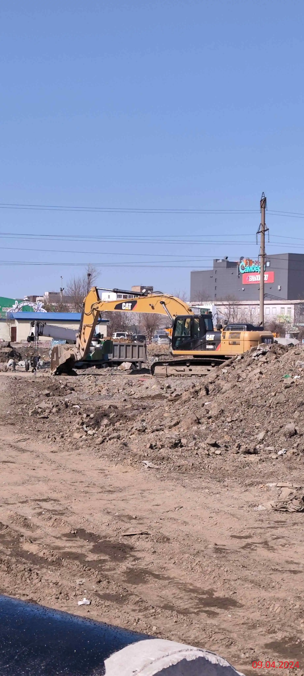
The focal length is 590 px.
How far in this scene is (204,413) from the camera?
13.4 m

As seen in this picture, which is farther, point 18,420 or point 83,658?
point 18,420

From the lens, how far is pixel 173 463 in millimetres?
10242

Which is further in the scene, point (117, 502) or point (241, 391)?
point (241, 391)

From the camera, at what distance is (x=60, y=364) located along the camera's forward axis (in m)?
27.7

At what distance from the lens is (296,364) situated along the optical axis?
14656mm

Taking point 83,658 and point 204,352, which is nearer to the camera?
point 83,658

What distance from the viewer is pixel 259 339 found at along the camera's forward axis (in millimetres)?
23188

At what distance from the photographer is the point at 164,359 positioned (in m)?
27.1

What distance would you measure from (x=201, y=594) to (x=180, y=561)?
2.42 ft

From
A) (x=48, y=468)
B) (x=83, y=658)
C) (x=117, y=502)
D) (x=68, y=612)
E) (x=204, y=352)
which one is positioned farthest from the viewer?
(x=204, y=352)

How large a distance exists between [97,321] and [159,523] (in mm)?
19519

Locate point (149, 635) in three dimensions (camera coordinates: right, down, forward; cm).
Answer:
(-1, 170, 338)

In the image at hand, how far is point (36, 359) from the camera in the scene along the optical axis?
34.6 m

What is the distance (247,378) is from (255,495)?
265 inches

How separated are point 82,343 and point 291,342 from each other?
1938cm

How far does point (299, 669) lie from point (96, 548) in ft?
9.30

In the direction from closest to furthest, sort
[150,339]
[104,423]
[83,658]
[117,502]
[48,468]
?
1. [83,658]
2. [117,502]
3. [48,468]
4. [104,423]
5. [150,339]

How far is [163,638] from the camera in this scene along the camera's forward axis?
4.08 meters

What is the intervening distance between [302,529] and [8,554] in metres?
3.29

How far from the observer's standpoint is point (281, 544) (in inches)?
247

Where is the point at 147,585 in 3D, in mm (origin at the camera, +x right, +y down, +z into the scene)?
(-40, 2174, 5215)

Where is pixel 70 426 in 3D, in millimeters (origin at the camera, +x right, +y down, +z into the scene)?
(-1926, 2086, 13977)
